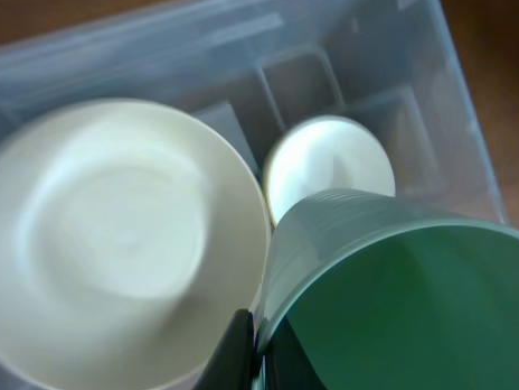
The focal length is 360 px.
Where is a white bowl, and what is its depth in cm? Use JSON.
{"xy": [111, 237], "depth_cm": 29.0}
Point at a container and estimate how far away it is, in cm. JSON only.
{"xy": [267, 62], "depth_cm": 35.5}
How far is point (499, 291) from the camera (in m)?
0.12
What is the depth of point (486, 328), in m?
0.12
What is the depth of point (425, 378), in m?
0.13
